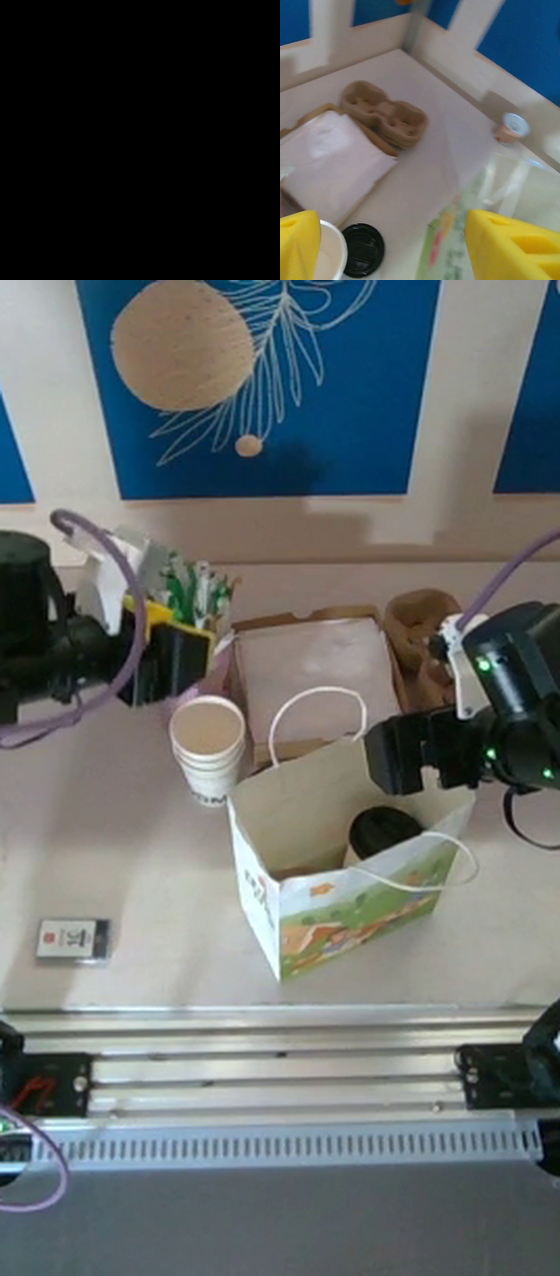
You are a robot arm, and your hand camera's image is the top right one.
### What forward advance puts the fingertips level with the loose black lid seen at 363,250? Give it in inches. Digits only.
9.0

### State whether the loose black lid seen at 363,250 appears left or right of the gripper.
left

